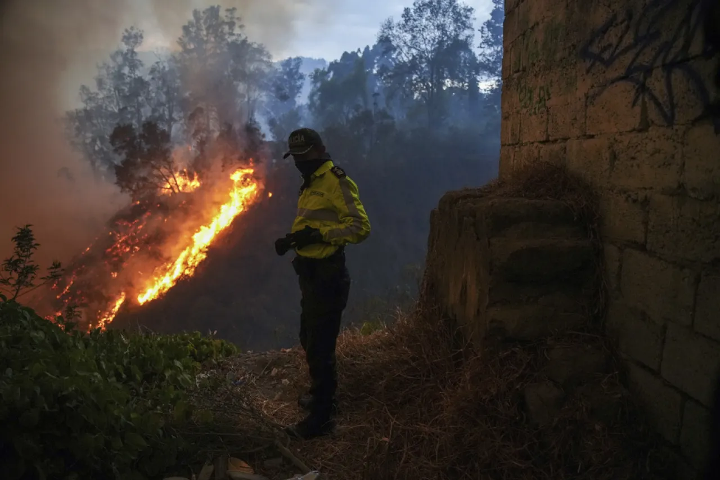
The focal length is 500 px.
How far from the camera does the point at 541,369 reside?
9.24 ft

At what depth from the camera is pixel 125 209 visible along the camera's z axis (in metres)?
36.4

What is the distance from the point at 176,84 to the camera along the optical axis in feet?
140

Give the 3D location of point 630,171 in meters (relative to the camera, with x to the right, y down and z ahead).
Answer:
(1.48, -0.37, 2.71)

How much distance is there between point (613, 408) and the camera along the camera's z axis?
8.58 feet

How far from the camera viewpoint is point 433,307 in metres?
4.03

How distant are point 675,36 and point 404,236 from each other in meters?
36.5

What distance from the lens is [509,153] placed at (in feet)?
14.0

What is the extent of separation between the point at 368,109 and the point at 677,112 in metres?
42.4

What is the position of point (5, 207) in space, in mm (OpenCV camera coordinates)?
(-23958, -2207, 33531)

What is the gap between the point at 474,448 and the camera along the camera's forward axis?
274 cm

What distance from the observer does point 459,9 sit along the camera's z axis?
44812mm

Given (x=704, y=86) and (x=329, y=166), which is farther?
(x=329, y=166)

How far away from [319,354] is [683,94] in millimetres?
2582

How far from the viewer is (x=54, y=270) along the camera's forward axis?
5000mm

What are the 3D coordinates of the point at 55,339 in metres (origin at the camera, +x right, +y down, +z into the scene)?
(-2.40, 0.79, 3.91)

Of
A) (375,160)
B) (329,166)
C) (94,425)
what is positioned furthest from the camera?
(375,160)

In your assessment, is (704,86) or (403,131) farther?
(403,131)

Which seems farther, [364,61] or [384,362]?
[364,61]

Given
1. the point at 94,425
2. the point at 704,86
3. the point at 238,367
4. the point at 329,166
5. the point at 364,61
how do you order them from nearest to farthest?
the point at 704,86 < the point at 94,425 < the point at 329,166 < the point at 238,367 < the point at 364,61

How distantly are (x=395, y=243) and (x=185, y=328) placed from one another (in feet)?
53.8

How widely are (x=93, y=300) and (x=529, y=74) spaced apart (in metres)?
32.8

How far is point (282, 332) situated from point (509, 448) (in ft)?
86.2
